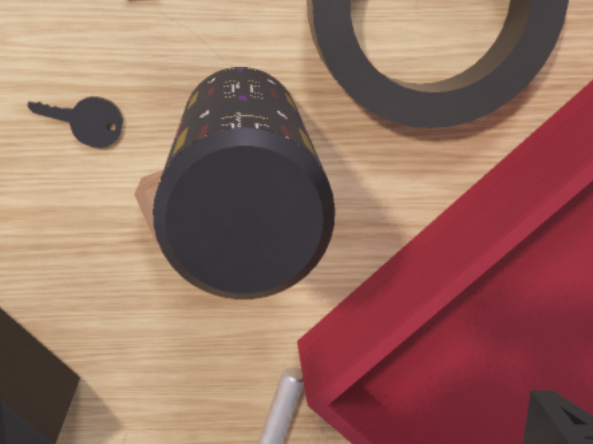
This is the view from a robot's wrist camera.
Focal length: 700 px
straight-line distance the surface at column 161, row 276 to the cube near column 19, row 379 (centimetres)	8.0
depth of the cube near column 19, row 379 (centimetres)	32.1
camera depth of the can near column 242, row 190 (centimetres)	19.6
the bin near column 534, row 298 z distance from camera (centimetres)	36.7
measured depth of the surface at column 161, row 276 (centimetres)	34.8
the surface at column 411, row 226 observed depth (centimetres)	35.0
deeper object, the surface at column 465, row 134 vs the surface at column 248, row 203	surface at column 465, row 134
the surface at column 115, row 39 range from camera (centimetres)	30.7
